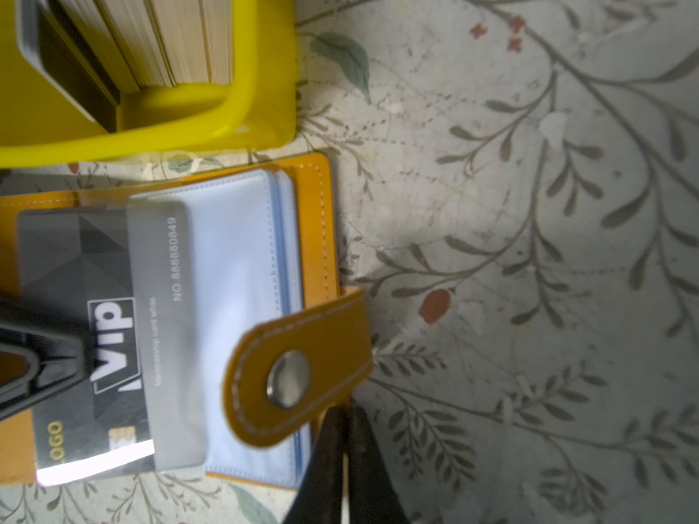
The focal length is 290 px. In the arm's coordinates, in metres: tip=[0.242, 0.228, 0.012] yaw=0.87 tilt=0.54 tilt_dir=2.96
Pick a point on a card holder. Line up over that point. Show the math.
Card holder: pixel (320, 218)
Spot straight below the gripper: (348, 417)
Gap right in the image ≈ -0.007 m
Gap up in the image ≈ 0.061 m
Image right, in the arm's axes = (cos(yaw), sin(yaw)) = (cos(0.87), sin(0.87)) = (0.645, 0.764)
Image up, in the arm's axes = (-sin(yaw), cos(yaw)) = (-0.764, 0.645)
Move = gap right × image right + gap up × image up = -0.007 × (0.645, 0.764) + 0.061 × (-0.764, 0.645) = (-0.051, 0.034) m
New position = tip + move = (0.242, 0.228) + (-0.051, 0.034) = (0.191, 0.262) m
Length of the move = √((-0.051)² + 0.034²) = 0.061 m
Lined up already (within 0.02 m)? 0.061 ≥ 0.02, so no
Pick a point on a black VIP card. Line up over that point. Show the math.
Black VIP card: pixel (79, 255)
Spot straight below the gripper: (348, 417)
Gap right in the image ≈ -0.089 m
Gap up in the image ≈ 0.050 m
Image right, in the arm's axes = (cos(yaw), sin(yaw)) = (cos(0.87), sin(0.87)) = (0.645, 0.764)
Image up, in the arm's axes = (-sin(yaw), cos(yaw)) = (-0.764, 0.645)
Move = gap right × image right + gap up × image up = -0.089 × (0.645, 0.764) + 0.050 × (-0.764, 0.645) = (-0.096, -0.036) m
New position = tip + move = (0.242, 0.228) + (-0.096, -0.036) = (0.146, 0.192) m
Length of the move = √((-0.096)² + (-0.036)²) = 0.103 m
Lined up already (within 0.02 m)? 0.103 ≥ 0.02, so no
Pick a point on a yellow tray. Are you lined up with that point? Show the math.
Yellow tray: pixel (125, 140)
Spot straight below the gripper: (348, 417)
Gap right in the image ≈ -0.042 m
Gap up in the image ≈ 0.076 m
Image right, in the arm's axes = (cos(yaw), sin(yaw)) = (cos(0.87), sin(0.87)) = (0.645, 0.764)
Image up, in the arm's axes = (-sin(yaw), cos(yaw)) = (-0.764, 0.645)
Move = gap right × image right + gap up × image up = -0.042 × (0.645, 0.764) + 0.076 × (-0.764, 0.645) = (-0.085, 0.017) m
New position = tip + move = (0.242, 0.228) + (-0.085, 0.017) = (0.157, 0.245) m
Length of the move = √((-0.085)² + 0.017²) = 0.087 m
Lined up (within 0.02 m)? 0.087 ≥ 0.02, so no
